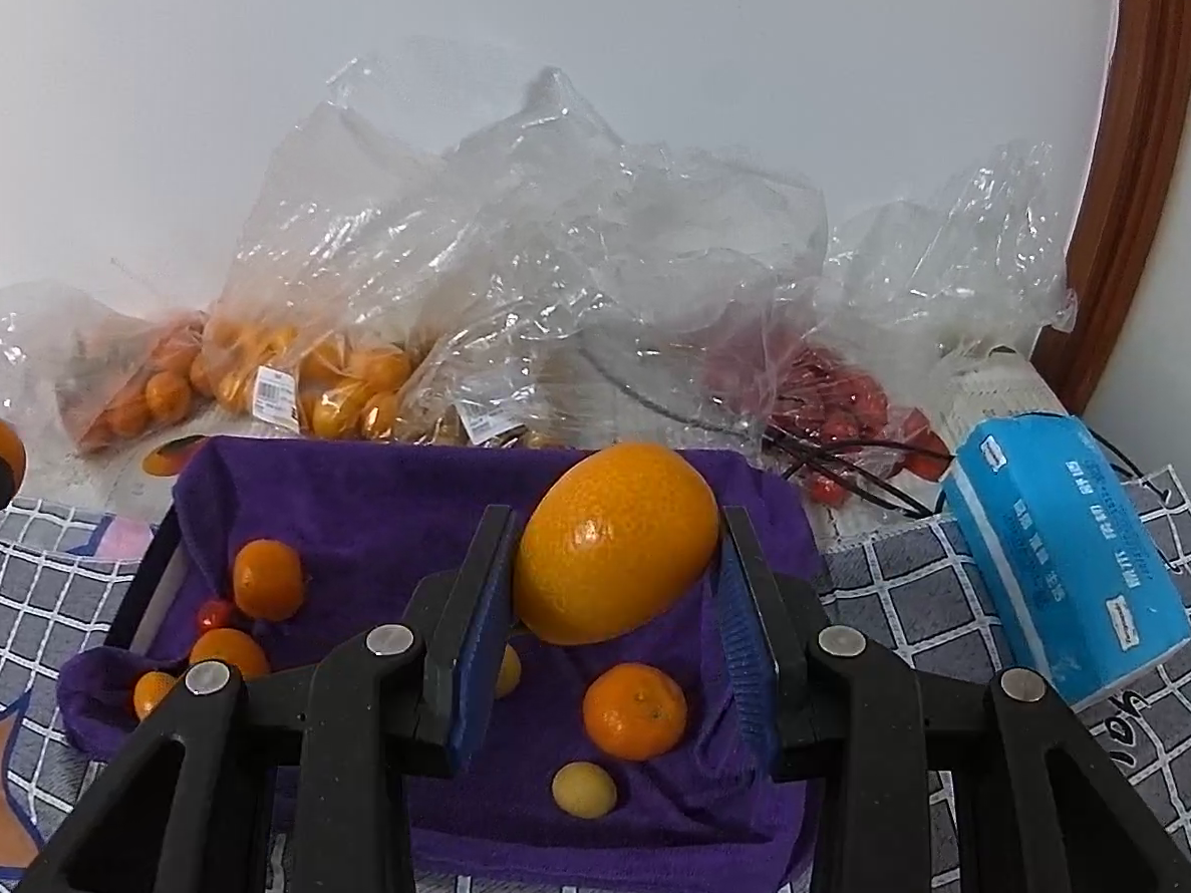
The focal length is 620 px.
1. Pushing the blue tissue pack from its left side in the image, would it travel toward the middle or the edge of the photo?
The edge.
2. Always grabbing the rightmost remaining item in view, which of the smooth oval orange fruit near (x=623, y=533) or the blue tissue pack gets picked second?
The smooth oval orange fruit.
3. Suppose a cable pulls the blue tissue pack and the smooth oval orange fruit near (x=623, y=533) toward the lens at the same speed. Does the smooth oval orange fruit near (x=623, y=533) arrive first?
Yes.
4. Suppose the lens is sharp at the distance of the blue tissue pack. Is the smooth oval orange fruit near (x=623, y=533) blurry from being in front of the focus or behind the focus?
In front of the focus.
